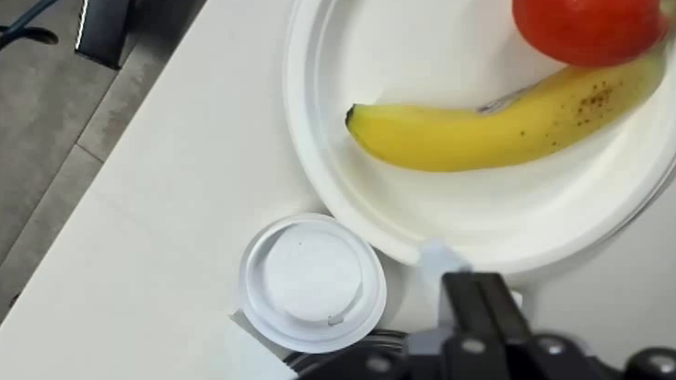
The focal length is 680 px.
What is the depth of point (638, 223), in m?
0.408
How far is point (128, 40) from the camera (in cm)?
126.0
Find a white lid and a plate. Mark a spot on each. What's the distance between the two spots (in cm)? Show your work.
White lid: at (311, 271), depth ≈ 43.1 cm
Plate: at (402, 37), depth ≈ 37.4 cm
Offset across the image ≈ 14.1 cm
Depth offset = 43.1 − 37.4 = 5.7 cm
Straight-line distance = √(offset across the image² + depth offset²) = √(14.1² + 5.7²) = 15.2 cm
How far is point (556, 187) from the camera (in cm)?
39.9
